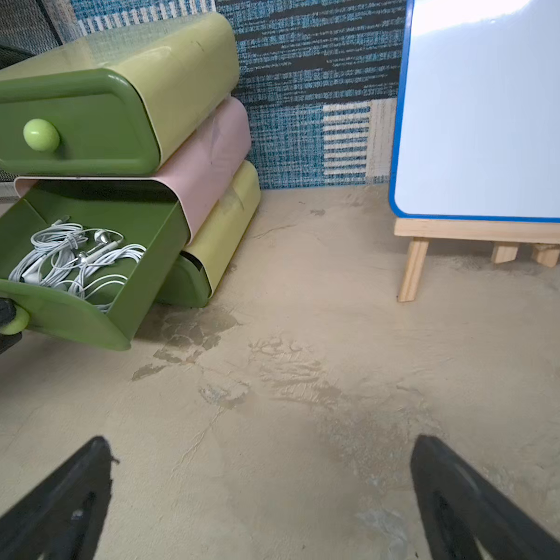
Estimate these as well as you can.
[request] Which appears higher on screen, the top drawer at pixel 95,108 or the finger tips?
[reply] the top drawer at pixel 95,108
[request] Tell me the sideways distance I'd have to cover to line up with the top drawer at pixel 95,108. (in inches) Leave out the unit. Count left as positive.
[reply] +5.1
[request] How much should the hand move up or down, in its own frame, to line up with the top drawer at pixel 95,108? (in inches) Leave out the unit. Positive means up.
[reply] +3.5
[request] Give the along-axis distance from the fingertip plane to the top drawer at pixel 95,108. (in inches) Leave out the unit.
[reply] 8.1
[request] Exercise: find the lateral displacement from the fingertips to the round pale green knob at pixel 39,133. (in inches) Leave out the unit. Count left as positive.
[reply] +7.3
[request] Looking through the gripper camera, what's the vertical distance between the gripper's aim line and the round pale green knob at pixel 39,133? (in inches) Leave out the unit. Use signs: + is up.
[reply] +2.8
